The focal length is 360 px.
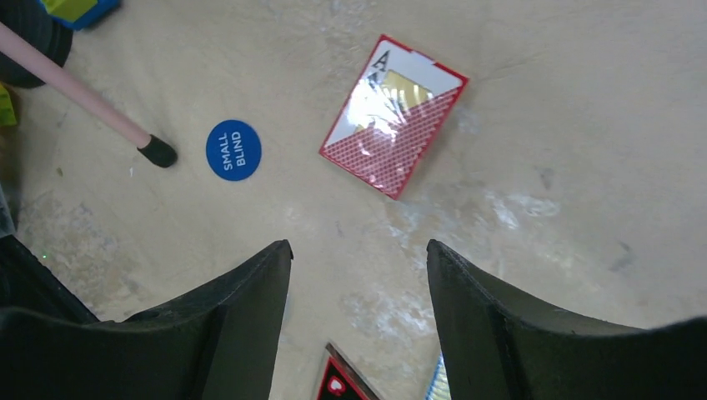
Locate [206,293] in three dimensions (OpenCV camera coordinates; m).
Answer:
(-0.038, 0.022, 0.089)

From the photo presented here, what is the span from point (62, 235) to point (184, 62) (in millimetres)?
211

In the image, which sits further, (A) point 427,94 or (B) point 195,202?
(B) point 195,202

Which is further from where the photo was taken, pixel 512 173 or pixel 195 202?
pixel 195 202

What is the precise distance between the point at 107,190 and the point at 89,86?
3.70 inches

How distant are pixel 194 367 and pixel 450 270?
7.6 cm

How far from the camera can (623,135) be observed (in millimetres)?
225

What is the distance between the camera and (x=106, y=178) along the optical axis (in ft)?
1.069

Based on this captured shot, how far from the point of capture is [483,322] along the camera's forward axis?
3.30 inches

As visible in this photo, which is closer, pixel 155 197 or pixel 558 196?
pixel 558 196

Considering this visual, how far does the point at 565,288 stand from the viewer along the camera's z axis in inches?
9.51

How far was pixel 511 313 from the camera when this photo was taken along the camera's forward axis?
0.076m

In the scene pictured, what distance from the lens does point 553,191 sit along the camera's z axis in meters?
0.238

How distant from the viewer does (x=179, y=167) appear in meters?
0.306

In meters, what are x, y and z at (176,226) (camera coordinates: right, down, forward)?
(-0.160, 0.018, 0.313)

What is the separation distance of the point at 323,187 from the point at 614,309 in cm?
21.6

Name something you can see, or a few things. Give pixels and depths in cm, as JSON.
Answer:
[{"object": "red deck", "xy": [392, 117], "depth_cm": 23.7}]

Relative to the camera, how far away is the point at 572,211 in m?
0.236
